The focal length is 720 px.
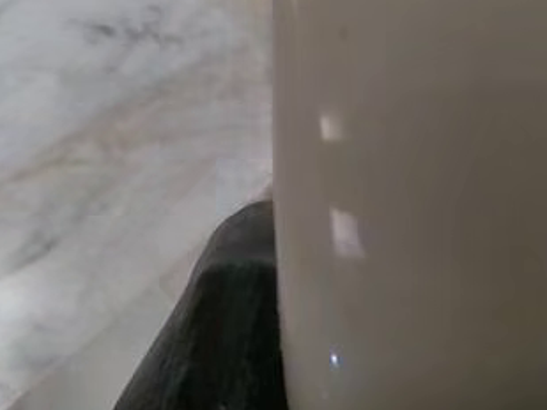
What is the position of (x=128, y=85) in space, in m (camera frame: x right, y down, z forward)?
(-0.144, -0.119, 0.705)

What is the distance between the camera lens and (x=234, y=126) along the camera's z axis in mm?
703

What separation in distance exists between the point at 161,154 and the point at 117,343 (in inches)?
7.23

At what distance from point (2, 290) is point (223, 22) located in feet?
1.108

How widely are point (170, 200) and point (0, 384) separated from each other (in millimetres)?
228

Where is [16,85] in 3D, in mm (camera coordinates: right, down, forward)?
(-253, -118, 699)

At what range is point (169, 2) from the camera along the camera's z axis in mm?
719

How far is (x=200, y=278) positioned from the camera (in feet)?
0.219

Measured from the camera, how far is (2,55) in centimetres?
70.3

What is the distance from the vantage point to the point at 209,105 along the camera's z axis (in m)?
0.705

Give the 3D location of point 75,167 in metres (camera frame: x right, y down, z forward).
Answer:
(-0.192, -0.037, 0.690)

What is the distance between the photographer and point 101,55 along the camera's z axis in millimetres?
708

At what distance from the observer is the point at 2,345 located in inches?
26.06

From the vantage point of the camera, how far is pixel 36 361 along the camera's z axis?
0.661 meters

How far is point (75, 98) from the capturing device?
70.0cm

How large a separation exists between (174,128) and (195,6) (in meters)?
0.129
